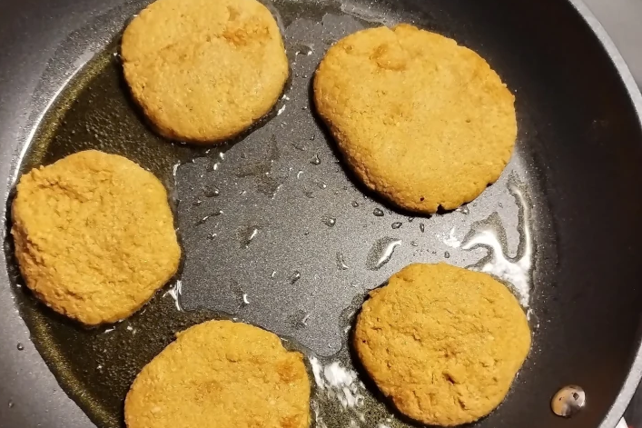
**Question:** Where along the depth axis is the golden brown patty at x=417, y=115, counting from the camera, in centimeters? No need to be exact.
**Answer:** 41

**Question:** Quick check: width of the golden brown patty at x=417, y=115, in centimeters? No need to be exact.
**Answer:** 9

